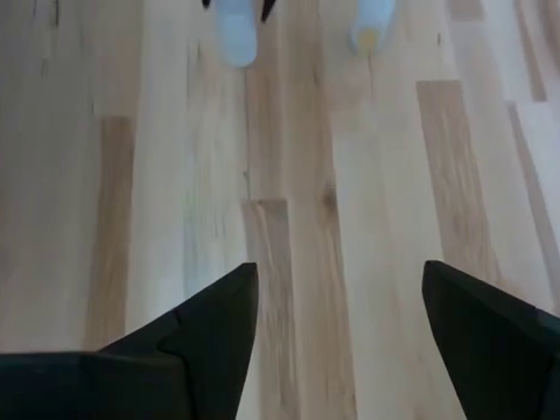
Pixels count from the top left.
Looking at this photo, what's the depth of the point at column 371, row 26? Answer in a sentence.
In this image, the depth of the point at column 371, row 26 is roughly 33.1 centimetres.
Of the point at column 434, row 70 and the point at column 494, row 331, which one is farther from the camera? Answer in a sentence.
As for the point at column 494, row 331 and the point at column 434, row 70, the farther away is the point at column 434, row 70.
How far back from the lens is the point at column 414, row 121? Answer in a sentence.
The camera depth at the point at column 414, row 121 is 34.9 centimetres.
i need the depth for the point at column 415, row 201
Answer in a sentence.
Looking through the camera, the point at column 415, row 201 is about 32.7 centimetres away.
Please tell me the depth of the point at column 362, row 303 as seen from the camera. Answer in a sentence.
From where the picture was taken, the point at column 362, row 303 is about 30.2 centimetres away.
Distance of the point at column 29, row 181 from the lens? Answer in a sentence.
The depth of the point at column 29, row 181 is 33.1 centimetres.
In three-dimensional space, how far apart are the point at column 29, row 181 and the point at column 415, row 201? Answer in a sentence.
Between the point at column 29, row 181 and the point at column 415, row 201, the distance is 33.1 centimetres.
